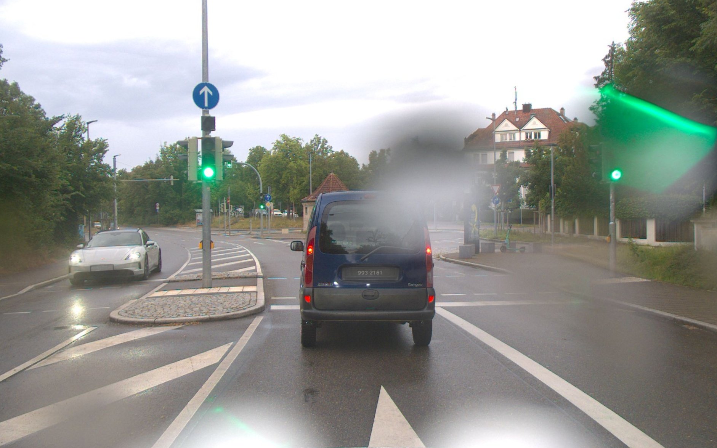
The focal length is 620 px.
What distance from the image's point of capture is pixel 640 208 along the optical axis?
37.0 m

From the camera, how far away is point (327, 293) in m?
6.97

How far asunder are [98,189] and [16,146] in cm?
1551

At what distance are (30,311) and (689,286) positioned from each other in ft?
42.8

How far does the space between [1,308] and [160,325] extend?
5.45 meters

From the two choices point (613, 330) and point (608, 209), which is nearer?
point (613, 330)

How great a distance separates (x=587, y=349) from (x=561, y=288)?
6.46 metres

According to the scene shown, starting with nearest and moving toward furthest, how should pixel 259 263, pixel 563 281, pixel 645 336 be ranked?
1. pixel 645 336
2. pixel 563 281
3. pixel 259 263

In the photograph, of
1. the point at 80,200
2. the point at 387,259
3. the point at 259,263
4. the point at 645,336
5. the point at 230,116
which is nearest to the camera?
the point at 387,259

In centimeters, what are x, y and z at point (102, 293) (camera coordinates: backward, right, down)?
(-1439, -595, 152)

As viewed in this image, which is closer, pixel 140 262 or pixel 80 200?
pixel 140 262

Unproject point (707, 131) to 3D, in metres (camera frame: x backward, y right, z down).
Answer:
(-14.37, 8.21, -2.07)

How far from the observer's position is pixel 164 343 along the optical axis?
7.88m

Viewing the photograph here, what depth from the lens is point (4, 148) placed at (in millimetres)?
22429

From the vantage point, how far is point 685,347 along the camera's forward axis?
742 centimetres

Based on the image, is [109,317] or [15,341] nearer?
[15,341]

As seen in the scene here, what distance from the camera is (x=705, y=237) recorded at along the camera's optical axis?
15001mm

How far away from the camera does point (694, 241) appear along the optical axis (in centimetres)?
1534

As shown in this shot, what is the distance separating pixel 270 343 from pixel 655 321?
5795 mm

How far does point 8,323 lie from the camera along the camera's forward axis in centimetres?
1020

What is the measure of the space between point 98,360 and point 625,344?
6.34 metres

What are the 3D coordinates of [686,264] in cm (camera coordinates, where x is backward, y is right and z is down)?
(-1476, 792, 94)

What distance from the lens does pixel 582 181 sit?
40.2 meters
